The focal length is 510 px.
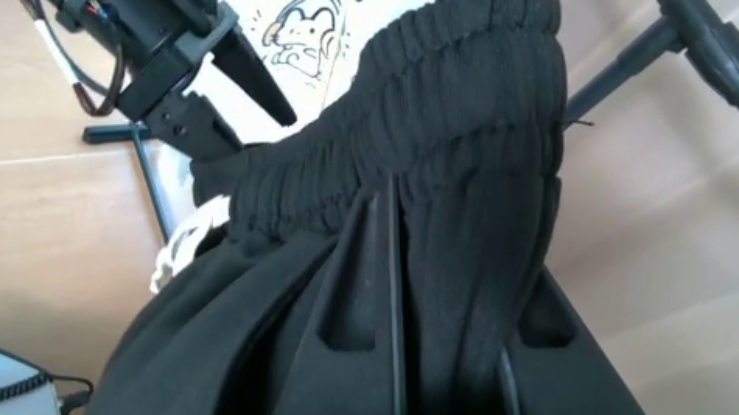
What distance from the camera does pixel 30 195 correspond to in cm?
121.4

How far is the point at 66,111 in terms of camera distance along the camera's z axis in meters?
1.343

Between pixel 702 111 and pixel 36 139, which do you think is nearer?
pixel 702 111

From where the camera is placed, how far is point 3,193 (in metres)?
1.189

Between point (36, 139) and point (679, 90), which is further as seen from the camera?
point (36, 139)

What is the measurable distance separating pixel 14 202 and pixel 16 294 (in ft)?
0.731

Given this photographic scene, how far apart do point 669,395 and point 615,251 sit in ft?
0.652

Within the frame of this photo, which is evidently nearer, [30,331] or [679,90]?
[679,90]

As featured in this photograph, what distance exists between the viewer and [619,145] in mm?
640

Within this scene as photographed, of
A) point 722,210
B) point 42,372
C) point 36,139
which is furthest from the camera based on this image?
point 36,139

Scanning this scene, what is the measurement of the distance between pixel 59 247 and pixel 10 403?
0.462 metres

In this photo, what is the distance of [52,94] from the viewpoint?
134.7 centimetres

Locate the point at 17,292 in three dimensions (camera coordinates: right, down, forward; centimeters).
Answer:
(-77.2, 18.9, 111.7)

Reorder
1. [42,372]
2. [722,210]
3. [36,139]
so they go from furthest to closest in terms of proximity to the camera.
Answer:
1. [36,139]
2. [42,372]
3. [722,210]

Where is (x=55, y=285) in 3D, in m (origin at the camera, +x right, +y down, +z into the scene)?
(-0.713, 0.178, 1.155)

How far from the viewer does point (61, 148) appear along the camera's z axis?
1297 millimetres

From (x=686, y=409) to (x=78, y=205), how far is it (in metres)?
1.321

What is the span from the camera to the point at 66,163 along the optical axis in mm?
1286

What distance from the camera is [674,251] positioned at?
0.605 m

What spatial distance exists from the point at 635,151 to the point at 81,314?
117.2cm

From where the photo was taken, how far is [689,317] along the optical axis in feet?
1.964

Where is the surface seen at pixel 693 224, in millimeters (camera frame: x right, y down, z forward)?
(394, 21, 586)

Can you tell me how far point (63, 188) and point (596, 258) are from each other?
1221 mm
